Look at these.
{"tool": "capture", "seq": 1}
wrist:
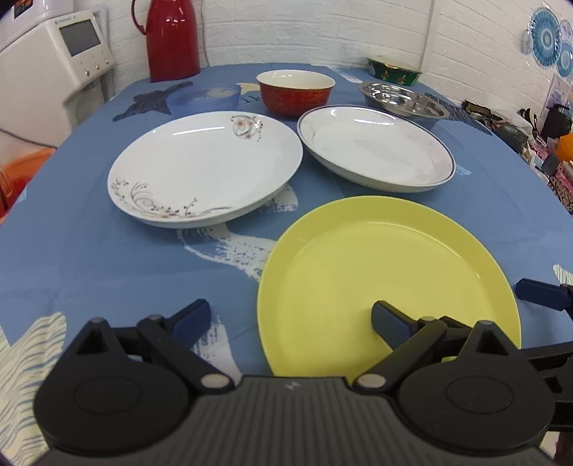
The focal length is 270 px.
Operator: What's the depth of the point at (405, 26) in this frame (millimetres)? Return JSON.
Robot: {"answer_mm": 566}
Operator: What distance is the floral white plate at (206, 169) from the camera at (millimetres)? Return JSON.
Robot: {"answer_mm": 250}
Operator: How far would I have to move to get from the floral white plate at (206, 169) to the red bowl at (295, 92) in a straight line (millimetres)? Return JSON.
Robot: {"answer_mm": 144}
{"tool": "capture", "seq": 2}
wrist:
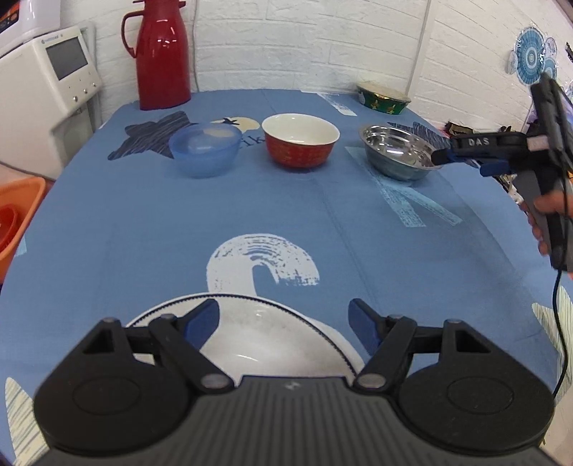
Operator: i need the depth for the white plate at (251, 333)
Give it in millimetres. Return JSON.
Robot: {"answer_mm": 176}
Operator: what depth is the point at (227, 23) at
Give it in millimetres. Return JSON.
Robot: {"answer_mm": 499}
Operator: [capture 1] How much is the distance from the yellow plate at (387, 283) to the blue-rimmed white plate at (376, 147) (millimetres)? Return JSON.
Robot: {"answer_mm": 184}
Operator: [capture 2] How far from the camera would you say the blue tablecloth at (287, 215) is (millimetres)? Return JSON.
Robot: {"answer_mm": 297}
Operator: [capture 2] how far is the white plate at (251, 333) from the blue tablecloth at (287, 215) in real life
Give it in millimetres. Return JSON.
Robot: {"answer_mm": 153}
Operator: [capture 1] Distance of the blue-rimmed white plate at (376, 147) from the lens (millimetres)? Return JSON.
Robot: {"answer_mm": 291}
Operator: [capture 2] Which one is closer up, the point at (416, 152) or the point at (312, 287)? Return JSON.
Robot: {"answer": "point at (312, 287)"}
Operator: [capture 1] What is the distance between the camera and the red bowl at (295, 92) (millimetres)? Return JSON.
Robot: {"answer_mm": 288}
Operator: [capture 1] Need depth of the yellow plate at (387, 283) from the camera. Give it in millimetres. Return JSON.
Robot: {"answer_mm": 172}
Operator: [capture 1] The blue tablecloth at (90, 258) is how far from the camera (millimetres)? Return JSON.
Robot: {"answer_mm": 168}
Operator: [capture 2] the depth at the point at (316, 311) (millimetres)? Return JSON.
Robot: {"answer_mm": 218}
